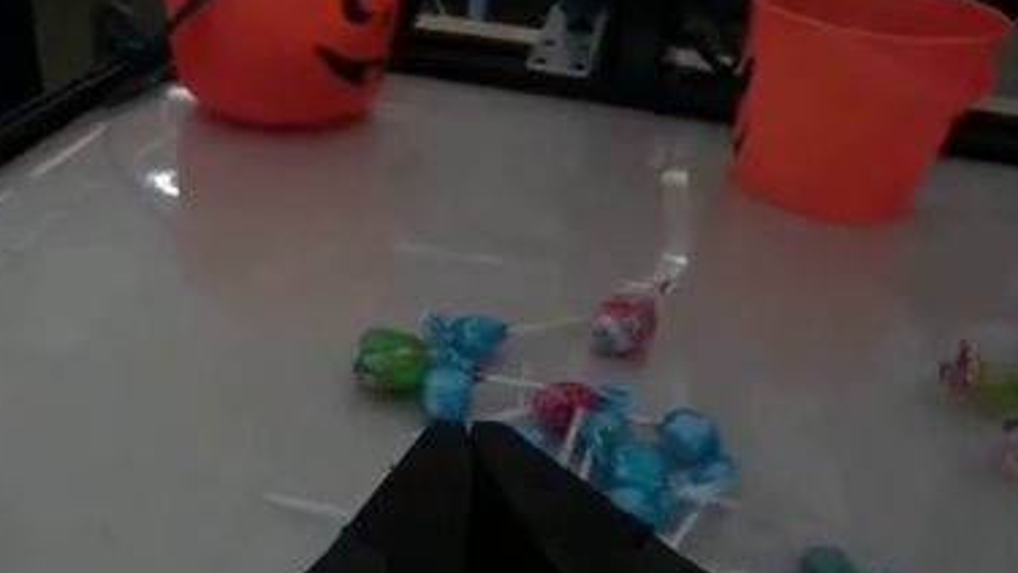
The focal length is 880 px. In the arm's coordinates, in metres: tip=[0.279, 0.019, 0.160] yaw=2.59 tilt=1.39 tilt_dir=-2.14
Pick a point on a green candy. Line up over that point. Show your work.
Green candy: pixel (389, 365)
Spot straight below the gripper: below the picture
Error right in the picture ≈ -0.003 m
Error up in the picture ≈ 0.217 m
Picture right, in the arm's axes = (cos(yaw), sin(yaw)) = (cos(2.59), sin(2.59)) = (-0.852, 0.524)
Picture up, in the arm's axes = (-sin(yaw), cos(yaw)) = (-0.524, -0.852)
Move = error right × picture right + error up × picture up = -0.003 × (-0.852, 0.524) + 0.217 × (-0.524, -0.852) = (-0.111, -0.186) m
Target = tip + move = (0.279, 0.019) + (-0.111, -0.186) = (0.168, -0.167) m
Length of the move = √((-0.111)² + (-0.186)²) = 0.217 m
Already lined up (within 0.02 m)? 0.217 ≥ 0.02, so no
